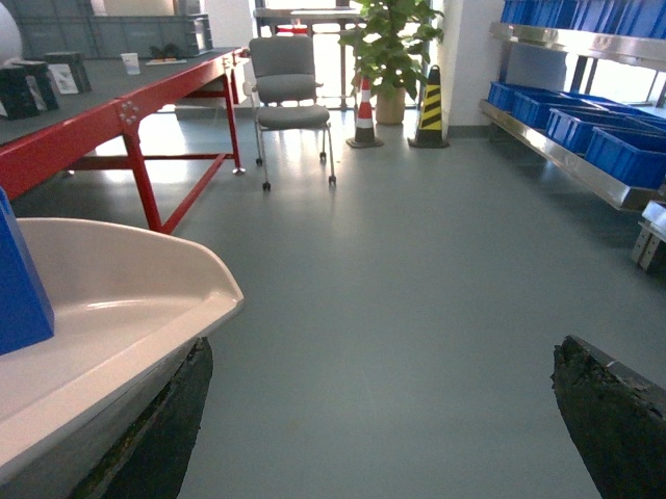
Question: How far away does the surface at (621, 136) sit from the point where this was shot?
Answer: About 215.0 cm

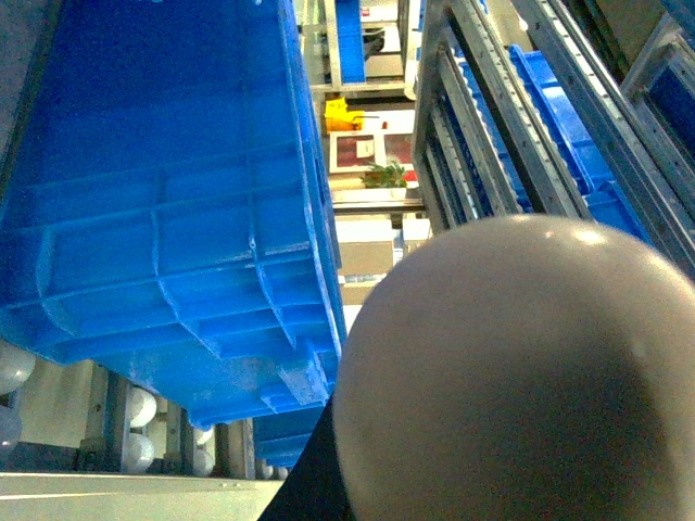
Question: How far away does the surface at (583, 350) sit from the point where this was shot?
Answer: About 6.3 cm

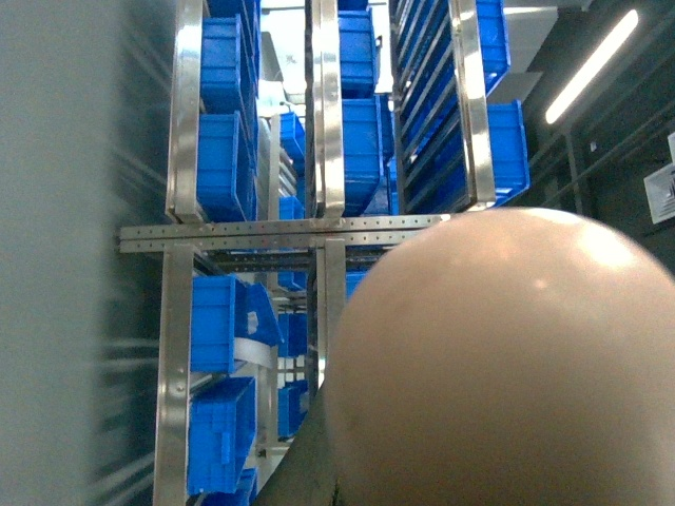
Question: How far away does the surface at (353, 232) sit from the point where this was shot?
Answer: About 167.4 cm

